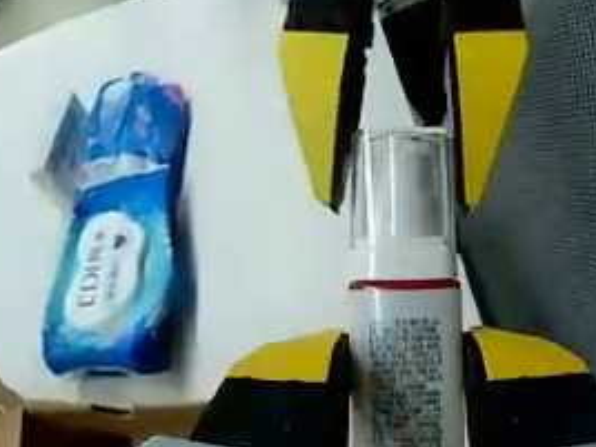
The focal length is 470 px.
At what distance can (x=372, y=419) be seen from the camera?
0.104 meters

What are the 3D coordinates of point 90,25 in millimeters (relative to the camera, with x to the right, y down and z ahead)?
(-377, -310, 706)

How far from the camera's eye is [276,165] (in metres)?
0.417

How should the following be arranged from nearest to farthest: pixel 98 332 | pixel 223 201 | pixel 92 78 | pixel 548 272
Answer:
pixel 548 272 < pixel 98 332 < pixel 223 201 < pixel 92 78

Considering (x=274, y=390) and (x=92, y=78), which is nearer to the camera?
(x=274, y=390)

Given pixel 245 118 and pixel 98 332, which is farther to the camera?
pixel 245 118

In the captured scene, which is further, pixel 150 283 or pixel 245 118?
pixel 245 118

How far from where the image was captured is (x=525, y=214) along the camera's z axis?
28.4cm

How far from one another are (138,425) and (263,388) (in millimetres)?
198

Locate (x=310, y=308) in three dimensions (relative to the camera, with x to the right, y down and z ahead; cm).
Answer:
(0.7, 6.0, 33.4)

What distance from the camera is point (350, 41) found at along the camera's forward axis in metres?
0.121

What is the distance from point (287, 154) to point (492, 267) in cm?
20.4

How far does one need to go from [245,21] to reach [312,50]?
0.507 metres

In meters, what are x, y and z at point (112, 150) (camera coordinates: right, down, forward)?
(-0.174, -0.058, 0.408)

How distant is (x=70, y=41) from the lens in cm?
69.4

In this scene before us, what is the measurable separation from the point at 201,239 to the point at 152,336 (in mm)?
106

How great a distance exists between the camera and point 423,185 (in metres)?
0.111

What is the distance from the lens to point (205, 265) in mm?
376

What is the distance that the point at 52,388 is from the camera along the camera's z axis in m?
0.344

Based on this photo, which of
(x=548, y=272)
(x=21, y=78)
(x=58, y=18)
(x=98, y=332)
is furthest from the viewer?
(x=58, y=18)

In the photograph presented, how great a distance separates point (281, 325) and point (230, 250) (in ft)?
0.263

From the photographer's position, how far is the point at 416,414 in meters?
0.101

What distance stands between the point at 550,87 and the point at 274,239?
232 mm
